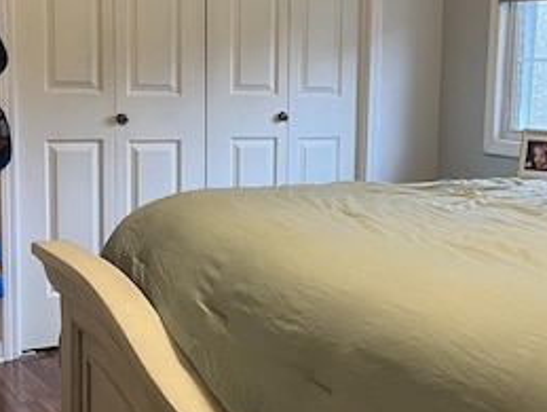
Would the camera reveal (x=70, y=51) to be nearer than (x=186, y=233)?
No

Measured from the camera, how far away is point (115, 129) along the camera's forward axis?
12.8 feet

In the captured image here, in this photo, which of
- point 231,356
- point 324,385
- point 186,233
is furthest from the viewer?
point 186,233

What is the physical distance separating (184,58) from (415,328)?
2.93 m

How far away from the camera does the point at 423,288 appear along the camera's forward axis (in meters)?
1.33

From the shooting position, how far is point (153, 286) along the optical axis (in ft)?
6.46

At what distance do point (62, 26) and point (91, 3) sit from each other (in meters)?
0.15

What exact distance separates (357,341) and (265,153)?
2953 millimetres

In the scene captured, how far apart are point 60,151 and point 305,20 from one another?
1226 mm

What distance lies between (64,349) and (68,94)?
1.71 m

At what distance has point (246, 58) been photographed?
413 centimetres

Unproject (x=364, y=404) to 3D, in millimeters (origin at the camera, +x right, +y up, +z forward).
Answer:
(121, -262, 1255)

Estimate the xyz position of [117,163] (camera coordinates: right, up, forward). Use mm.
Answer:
(-624, 171, 3919)

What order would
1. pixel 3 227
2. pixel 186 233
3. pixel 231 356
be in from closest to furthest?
1. pixel 231 356
2. pixel 186 233
3. pixel 3 227

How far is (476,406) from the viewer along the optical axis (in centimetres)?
108

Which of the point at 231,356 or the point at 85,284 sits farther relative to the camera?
the point at 85,284

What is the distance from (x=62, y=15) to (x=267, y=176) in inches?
43.0

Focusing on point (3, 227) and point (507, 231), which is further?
point (3, 227)

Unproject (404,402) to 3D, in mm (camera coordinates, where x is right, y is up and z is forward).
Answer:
(164, -246, 1183)

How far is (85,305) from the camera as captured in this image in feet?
6.91

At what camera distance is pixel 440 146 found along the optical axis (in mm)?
4620

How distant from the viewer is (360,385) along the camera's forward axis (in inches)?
49.9

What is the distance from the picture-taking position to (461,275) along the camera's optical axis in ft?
4.50
